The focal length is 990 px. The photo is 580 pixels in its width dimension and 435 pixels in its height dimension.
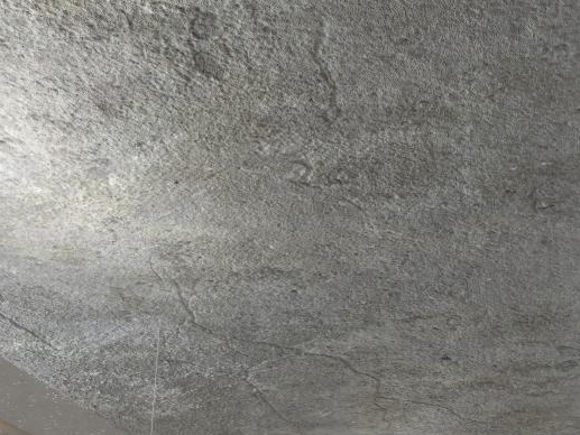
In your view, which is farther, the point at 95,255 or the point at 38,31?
the point at 95,255

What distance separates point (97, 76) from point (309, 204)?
2.09 feet

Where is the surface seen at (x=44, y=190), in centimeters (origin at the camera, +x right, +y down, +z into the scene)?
(-53, -6, 217)

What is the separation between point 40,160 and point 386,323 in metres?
1.26

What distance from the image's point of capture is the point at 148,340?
10.2ft

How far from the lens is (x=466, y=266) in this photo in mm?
2533

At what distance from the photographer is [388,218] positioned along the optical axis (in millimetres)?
2280

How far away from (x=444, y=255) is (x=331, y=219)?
35 cm

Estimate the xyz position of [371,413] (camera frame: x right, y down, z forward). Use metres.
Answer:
(0.32, 0.77, 3.90)

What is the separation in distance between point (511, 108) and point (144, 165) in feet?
2.47

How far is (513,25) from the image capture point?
1.61 m

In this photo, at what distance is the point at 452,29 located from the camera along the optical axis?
5.32 ft

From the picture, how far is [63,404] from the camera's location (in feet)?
7.06

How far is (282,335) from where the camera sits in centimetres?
305

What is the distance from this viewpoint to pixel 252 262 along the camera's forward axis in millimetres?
2531

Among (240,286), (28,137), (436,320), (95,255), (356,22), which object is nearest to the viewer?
(356,22)

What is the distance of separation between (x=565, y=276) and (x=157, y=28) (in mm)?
1410

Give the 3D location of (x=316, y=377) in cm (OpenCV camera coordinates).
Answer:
(9, 56, 346)

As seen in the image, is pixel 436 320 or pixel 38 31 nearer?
pixel 38 31

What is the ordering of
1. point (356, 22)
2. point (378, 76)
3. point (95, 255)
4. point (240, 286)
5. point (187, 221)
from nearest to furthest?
point (356, 22), point (378, 76), point (187, 221), point (95, 255), point (240, 286)

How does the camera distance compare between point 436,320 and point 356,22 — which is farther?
point 436,320

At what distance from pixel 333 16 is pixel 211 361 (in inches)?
75.5

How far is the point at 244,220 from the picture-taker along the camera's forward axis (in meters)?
2.30
